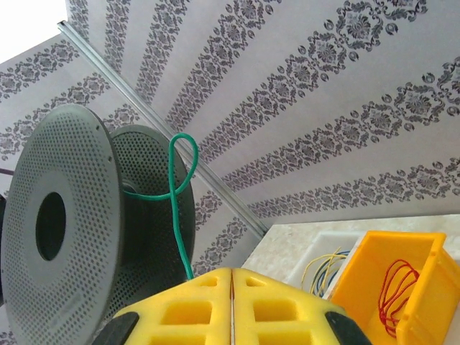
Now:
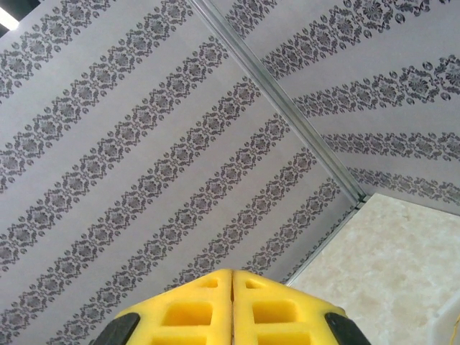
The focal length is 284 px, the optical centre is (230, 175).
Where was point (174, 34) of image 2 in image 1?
[93, 102]
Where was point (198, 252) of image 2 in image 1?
hidden
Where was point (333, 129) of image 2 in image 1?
[226, 169]
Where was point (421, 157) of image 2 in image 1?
[280, 174]
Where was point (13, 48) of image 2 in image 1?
out of view
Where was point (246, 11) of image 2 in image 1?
[146, 83]
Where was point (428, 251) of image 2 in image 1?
[301, 252]
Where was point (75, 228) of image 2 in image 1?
out of view
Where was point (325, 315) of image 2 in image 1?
on the gripper
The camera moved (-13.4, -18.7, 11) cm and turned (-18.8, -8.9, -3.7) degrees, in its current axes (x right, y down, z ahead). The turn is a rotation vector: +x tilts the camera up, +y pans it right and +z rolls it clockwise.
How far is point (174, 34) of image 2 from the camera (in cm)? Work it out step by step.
Match in image 1: (93, 102)
Lens distortion: small
Without the rotation = (93, 102) rotated by (18.8, 8.9, 3.7) degrees = (136, -11)
Disparity in y = -11 − 34 = -45 px
Pixels from centre = -11 − 175 = -186 px
Depth = (focal length × move down − pixels from centre × move ahead) / disparity = (284 × (-18.7) − (-186) × 11) / (-45) = (-5310.8 − (-2046)) / (-45) = -3264.8 / (-45) = 72.6 cm
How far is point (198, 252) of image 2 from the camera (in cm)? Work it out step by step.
Match in image 1: hidden, so can't triangulate
Depth ≈ 81.5 cm
